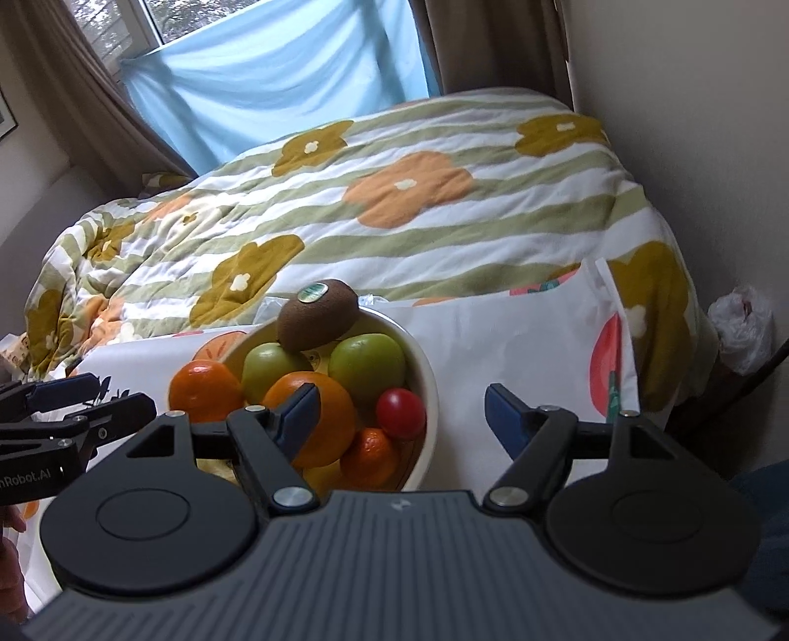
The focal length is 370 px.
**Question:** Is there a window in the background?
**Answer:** Yes, part of a window can be seen at the top left.

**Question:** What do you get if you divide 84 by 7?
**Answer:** Dividing 84 by 7 gives 12.

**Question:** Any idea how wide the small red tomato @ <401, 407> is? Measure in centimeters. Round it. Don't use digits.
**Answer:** Three centimetres.

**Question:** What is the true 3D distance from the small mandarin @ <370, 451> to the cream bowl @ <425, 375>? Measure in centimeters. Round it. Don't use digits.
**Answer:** Six centimetres.

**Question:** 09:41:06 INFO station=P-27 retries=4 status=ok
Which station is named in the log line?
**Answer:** Station P-27

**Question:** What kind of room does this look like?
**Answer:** A bedroom

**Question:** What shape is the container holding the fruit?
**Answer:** It is a round bowl.

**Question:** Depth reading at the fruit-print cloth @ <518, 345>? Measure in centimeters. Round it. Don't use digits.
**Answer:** Twenty-six centimetres.

